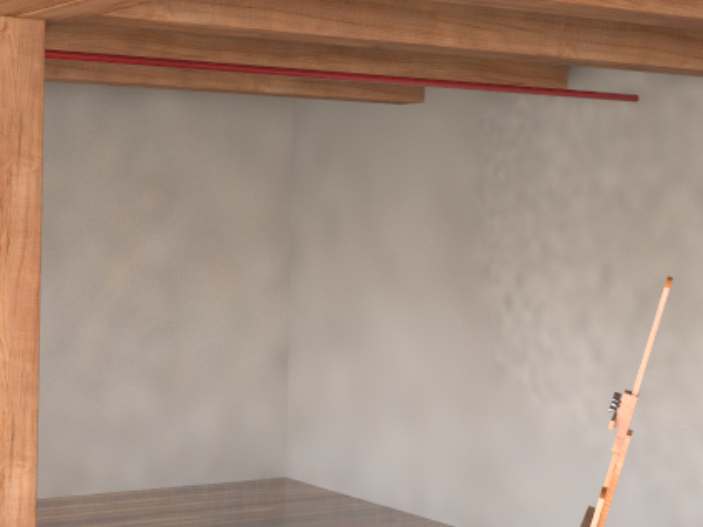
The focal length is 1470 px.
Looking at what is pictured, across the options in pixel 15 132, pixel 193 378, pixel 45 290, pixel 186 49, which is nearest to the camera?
pixel 15 132

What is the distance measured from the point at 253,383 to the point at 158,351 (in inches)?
38.5

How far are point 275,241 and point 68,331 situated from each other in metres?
2.07

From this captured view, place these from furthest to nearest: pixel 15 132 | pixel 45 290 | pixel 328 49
pixel 45 290 → pixel 328 49 → pixel 15 132

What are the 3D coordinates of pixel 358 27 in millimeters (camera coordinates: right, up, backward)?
(31, 1150, -7206)

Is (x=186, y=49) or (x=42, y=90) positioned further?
(x=186, y=49)

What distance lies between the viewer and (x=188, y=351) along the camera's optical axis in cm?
1213

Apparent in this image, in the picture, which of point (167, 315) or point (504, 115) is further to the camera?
point (167, 315)

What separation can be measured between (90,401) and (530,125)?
4066 millimetres

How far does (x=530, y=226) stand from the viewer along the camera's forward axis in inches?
409

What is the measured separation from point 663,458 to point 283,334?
410cm

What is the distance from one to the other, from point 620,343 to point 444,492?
2.08 m

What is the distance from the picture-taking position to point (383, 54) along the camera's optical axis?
30.0ft

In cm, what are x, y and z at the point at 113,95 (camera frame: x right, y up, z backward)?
(-189, 134, -1161)

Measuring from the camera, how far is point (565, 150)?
10.1 meters

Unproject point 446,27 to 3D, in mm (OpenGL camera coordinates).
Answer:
(473, 1194, -7536)

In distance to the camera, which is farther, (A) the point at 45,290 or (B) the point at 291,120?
(B) the point at 291,120

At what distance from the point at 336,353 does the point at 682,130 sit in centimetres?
387

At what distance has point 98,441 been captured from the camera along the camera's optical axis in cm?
1166

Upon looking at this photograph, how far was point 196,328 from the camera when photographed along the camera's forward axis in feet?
39.9

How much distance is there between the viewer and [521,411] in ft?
34.4

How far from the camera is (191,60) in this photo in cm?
764

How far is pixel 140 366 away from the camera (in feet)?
38.9
